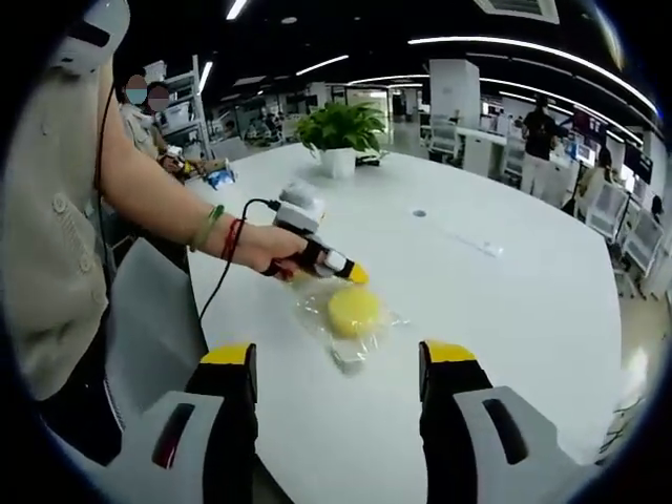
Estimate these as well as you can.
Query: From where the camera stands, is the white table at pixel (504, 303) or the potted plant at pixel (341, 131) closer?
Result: The white table.
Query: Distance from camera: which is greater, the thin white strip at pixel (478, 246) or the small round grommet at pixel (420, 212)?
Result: The small round grommet.
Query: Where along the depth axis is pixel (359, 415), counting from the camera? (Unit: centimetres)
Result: 21.6 centimetres.
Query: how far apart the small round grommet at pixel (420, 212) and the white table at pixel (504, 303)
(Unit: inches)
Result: 14.3 inches.
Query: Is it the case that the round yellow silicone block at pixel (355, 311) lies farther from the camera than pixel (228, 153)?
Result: Nope.
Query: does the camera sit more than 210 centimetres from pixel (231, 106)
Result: Yep.
